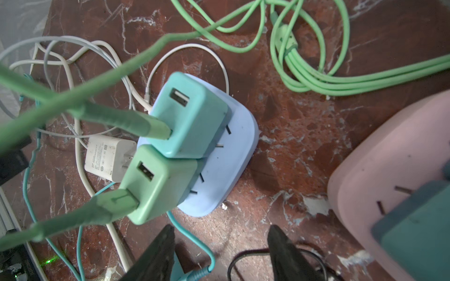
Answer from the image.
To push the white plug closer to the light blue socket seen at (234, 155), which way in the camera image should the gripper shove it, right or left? right
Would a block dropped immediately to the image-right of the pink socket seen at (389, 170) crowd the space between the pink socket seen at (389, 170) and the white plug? no
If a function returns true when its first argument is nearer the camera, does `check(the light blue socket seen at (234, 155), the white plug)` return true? yes
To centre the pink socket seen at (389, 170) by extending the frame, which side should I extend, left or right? right
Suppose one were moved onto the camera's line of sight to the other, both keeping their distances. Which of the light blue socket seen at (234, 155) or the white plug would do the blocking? the light blue socket
